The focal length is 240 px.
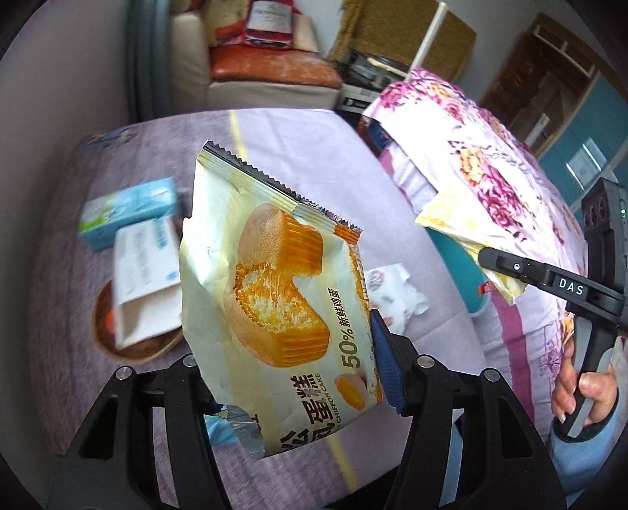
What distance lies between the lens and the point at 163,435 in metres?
0.143

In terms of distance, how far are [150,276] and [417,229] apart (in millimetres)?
360

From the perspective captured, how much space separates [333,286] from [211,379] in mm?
67

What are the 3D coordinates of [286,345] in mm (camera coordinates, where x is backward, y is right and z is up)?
(-80, -7, -31)

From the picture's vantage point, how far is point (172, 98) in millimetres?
757

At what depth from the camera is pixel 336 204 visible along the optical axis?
0.330 metres

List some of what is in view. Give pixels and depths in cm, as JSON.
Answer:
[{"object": "blue carton", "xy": [126, 212], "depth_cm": 20.3}, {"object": "wicker bowl", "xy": [145, 352], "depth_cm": 14.4}, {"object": "printed tissue", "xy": [393, 290], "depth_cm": 26.3}]

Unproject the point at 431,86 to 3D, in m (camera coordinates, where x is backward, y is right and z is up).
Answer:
(-0.653, 0.469, 0.639)

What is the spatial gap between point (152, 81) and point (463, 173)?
1.130 meters

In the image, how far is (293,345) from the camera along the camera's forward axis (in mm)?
82

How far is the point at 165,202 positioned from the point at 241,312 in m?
0.209

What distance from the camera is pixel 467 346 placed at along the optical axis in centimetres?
27.0

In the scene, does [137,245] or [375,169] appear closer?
[137,245]

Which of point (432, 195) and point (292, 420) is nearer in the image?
point (292, 420)

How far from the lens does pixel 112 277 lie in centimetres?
20.0

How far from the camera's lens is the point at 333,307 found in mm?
103

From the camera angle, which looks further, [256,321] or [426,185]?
[426,185]

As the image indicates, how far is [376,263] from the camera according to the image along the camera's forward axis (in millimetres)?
297
